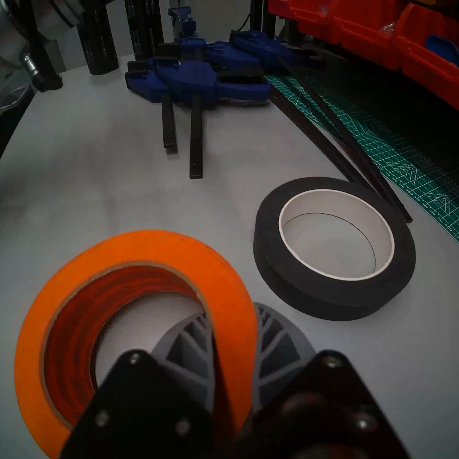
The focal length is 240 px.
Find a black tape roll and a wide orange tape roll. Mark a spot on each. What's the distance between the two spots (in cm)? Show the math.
Black tape roll: pixel (330, 297), depth ≈ 13.3 cm
Wide orange tape roll: pixel (106, 275), depth ≈ 11.9 cm
Difference across the image ≈ 11.9 cm
Depth difference = 13.3 - 11.9 = 1.4 cm
Straight-line distance = √(difference across the image² + depth difference²) = √(11.9² + 1.4²) = 12.0 cm
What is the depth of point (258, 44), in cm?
37.3
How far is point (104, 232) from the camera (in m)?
0.196
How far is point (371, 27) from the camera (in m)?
0.241
